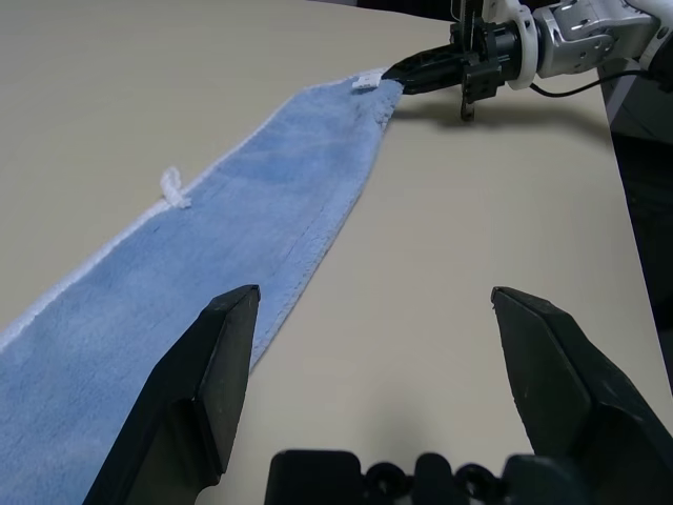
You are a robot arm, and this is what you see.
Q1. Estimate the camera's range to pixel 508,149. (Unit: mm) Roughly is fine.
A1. 343mm.

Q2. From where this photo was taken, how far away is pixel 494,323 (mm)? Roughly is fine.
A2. 219mm.

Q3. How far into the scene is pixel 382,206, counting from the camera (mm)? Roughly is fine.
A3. 279mm.

